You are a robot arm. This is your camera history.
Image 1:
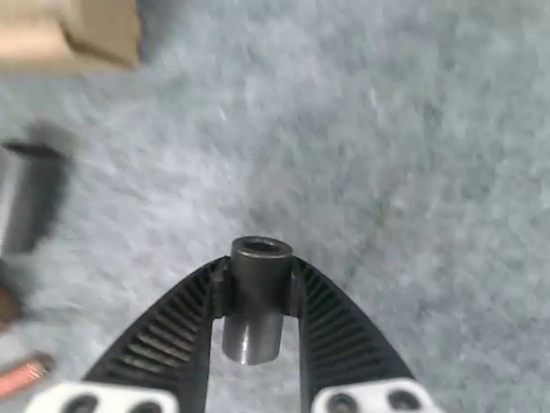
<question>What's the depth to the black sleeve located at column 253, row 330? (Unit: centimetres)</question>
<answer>11.5 centimeters</answer>
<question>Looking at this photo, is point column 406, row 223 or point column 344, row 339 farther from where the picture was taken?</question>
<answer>Point column 406, row 223</answer>
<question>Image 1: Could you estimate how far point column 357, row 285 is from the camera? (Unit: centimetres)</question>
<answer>13.8 centimeters</answer>
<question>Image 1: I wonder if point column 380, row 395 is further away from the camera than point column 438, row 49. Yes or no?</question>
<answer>No</answer>
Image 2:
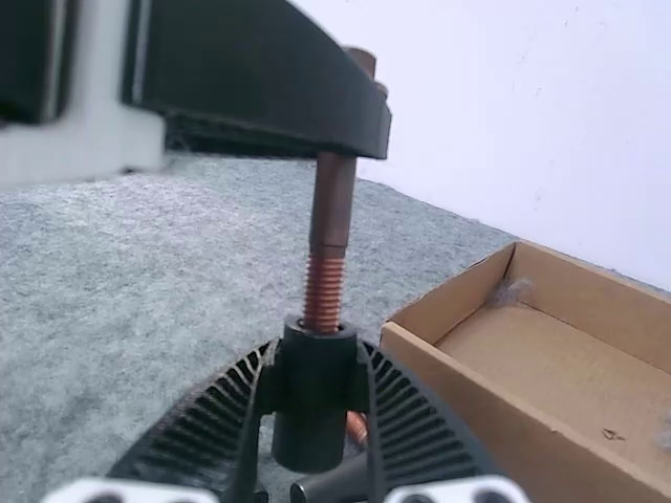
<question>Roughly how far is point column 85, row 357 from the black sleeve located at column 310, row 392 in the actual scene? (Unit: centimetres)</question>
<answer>14.6 centimeters</answer>
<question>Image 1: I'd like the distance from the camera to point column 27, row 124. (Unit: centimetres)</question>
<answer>13.0 centimeters</answer>
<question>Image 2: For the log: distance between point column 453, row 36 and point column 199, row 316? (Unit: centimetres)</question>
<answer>29.9 centimeters</answer>
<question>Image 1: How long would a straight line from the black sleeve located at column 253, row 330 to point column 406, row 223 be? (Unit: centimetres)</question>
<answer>6.2 centimeters</answer>
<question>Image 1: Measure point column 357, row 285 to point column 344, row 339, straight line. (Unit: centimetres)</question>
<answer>4.9 centimeters</answer>
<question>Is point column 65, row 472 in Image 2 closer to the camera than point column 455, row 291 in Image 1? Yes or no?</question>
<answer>No</answer>
